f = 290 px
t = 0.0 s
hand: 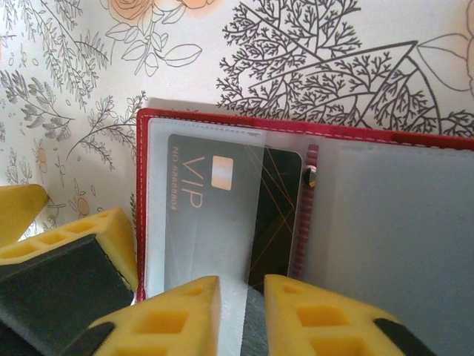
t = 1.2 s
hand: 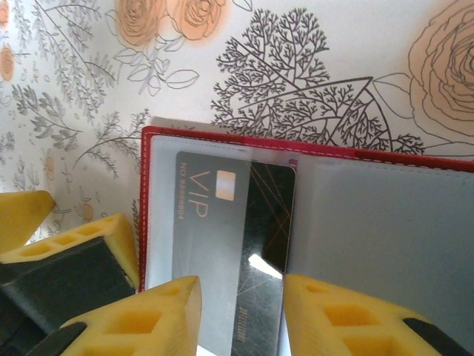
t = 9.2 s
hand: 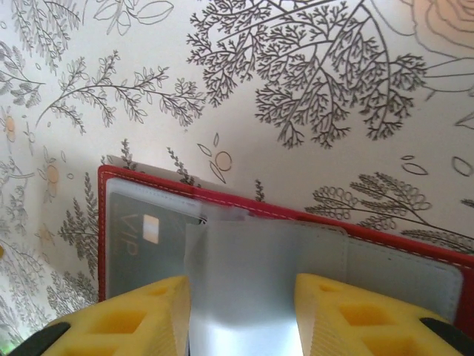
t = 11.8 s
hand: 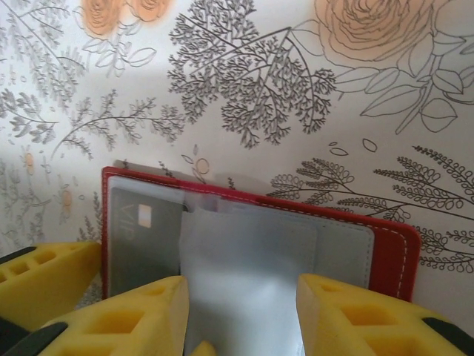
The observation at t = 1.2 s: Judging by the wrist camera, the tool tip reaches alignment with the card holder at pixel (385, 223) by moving up.
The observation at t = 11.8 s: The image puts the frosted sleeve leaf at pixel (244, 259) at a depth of 11.5 cm.
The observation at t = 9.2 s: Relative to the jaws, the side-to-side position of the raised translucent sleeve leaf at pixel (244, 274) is 0.1 cm to the right.
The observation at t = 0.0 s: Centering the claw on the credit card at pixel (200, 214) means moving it 1.7 cm to the left and 0.9 cm up.
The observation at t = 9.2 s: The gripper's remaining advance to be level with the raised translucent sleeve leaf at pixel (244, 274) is 0.9 cm.
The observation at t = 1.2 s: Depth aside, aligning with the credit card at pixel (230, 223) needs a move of 0.4 cm to the left and 0.4 cm up.
